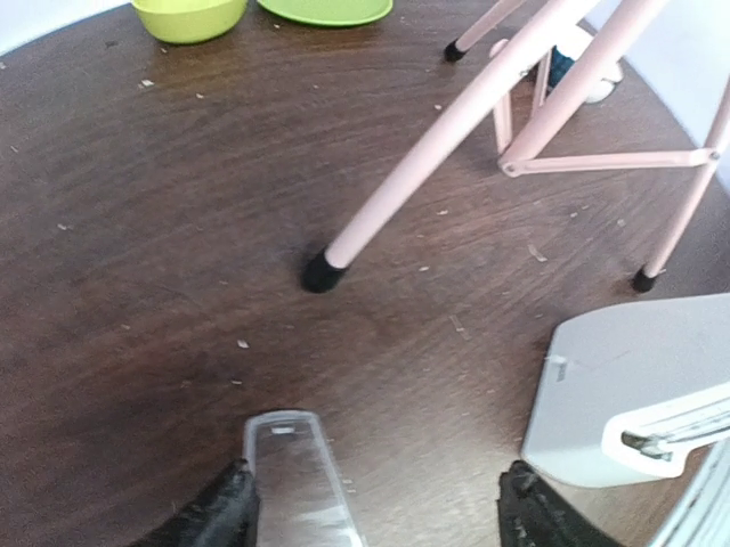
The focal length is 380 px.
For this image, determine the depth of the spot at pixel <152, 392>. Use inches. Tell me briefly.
The range from the camera to the spot at pixel <152, 392> is 7.1 in.
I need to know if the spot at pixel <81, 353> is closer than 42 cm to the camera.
yes
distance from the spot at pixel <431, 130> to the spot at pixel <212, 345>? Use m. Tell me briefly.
Between the spot at pixel <431, 130> and the spot at pixel <212, 345>, the distance is 0.157 m.
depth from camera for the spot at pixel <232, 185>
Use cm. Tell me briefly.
The distance from the camera to the spot at pixel <232, 185> is 23.6 cm.
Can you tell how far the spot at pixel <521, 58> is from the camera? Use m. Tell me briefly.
The spot at pixel <521, 58> lies at roughly 0.119 m from the camera.
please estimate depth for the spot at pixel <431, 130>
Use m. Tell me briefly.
Measured from the camera, the spot at pixel <431, 130> is 0.150 m away.
